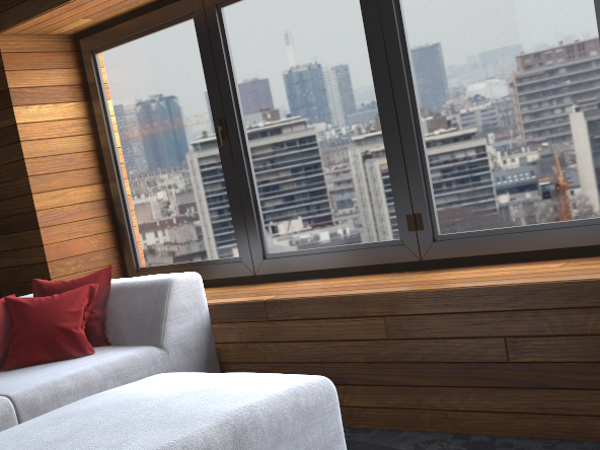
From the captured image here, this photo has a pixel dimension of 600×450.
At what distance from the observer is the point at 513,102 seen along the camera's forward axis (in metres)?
3.35

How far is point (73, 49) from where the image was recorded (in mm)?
4901

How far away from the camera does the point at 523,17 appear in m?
3.27

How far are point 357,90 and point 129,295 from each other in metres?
1.30

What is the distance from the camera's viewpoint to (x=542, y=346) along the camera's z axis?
290 cm

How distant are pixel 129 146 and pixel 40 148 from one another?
1.47 feet

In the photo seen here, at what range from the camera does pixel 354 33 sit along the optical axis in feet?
12.3

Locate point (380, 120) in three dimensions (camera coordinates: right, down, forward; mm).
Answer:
(333, -431, 3733)

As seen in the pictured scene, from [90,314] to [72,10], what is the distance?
1.48 m

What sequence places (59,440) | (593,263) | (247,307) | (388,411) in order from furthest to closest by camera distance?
(247,307) > (388,411) > (593,263) > (59,440)

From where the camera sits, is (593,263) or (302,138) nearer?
(593,263)

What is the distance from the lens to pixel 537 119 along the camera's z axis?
10.8 feet

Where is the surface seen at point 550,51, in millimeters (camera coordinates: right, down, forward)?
(895, -618, 3224)

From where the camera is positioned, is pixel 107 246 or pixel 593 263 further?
pixel 107 246

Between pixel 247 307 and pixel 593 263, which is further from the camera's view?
pixel 247 307

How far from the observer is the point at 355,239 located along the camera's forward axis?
3.93 metres

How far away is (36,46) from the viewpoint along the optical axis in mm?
4734

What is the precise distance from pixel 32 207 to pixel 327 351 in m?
1.94

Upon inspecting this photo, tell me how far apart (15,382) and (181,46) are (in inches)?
73.4

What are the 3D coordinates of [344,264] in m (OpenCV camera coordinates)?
(0.19, 0.17, 3.96)

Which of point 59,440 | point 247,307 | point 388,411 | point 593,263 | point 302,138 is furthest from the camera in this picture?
point 302,138

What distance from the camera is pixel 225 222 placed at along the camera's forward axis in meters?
4.43

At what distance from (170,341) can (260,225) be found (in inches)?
32.7
